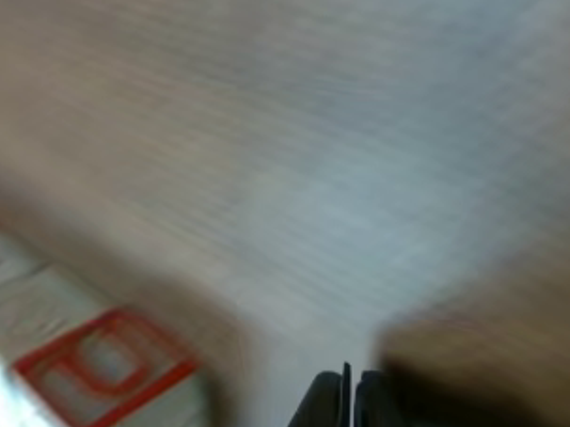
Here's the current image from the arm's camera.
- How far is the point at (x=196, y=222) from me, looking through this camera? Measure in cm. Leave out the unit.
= 12.0
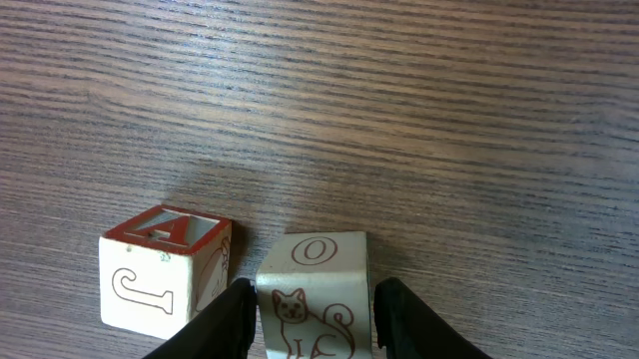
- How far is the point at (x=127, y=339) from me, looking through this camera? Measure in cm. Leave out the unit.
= 13.9
